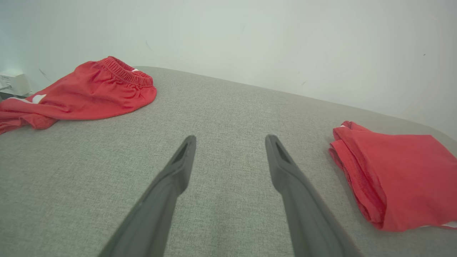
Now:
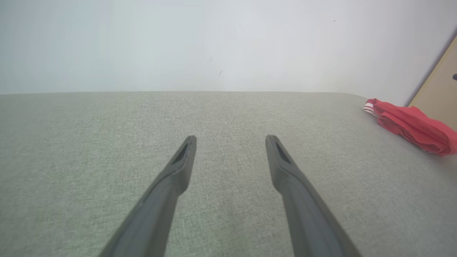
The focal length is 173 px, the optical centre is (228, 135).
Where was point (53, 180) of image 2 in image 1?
[226, 114]
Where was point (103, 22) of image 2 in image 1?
[236, 35]
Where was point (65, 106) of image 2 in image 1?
[216, 83]
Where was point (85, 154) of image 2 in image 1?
[237, 108]
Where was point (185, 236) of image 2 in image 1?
[289, 152]
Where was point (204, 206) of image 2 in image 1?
[298, 145]
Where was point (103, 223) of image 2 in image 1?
[252, 135]
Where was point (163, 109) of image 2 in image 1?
[270, 97]
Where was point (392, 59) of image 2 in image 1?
out of view
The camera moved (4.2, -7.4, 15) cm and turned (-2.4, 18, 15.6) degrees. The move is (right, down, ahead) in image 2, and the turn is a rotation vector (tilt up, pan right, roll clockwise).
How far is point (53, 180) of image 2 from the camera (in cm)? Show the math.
In image 1: (226, 114)
Lens distortion: too large to triangulate
Estimated depth ≈ 14.0 cm
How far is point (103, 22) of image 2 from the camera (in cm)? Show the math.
In image 1: (236, 35)
Lens distortion: too large to triangulate
Estimated depth ≈ 36.6 cm
